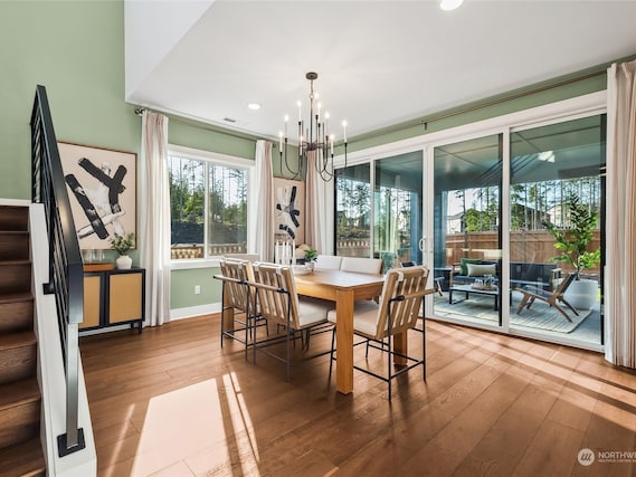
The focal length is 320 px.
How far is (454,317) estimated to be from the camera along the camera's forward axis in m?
4.24

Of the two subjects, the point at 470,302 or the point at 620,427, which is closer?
the point at 620,427

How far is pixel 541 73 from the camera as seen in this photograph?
131 inches

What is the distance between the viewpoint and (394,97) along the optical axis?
151 inches

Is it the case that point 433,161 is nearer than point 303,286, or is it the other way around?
point 303,286

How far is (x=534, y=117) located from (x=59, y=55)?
519cm

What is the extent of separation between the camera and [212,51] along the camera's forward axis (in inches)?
109

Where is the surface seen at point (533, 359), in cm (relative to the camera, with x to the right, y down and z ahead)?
(197, 111, 304)

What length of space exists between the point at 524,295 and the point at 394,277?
2.38 meters

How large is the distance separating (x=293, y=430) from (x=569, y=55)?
3842 mm

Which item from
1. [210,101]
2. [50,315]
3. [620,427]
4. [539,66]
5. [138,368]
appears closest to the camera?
[50,315]

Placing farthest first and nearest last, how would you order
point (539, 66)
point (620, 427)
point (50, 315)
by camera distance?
point (539, 66) > point (620, 427) > point (50, 315)

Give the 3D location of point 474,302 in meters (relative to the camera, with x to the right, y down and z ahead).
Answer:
(1.95, 0.80, 4.12)

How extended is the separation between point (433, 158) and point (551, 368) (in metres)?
2.73

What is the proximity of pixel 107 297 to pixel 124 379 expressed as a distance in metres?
1.25

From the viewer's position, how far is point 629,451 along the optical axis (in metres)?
1.78

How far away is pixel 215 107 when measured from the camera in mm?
3987

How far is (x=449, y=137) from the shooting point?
4.22m

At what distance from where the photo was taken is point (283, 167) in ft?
18.1

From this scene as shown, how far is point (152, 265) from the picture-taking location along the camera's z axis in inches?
151

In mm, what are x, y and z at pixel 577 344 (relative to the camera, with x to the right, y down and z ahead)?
(2585, 1062, 3337)

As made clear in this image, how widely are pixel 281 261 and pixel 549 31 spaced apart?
298 centimetres

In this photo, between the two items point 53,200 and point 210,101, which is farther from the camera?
point 210,101
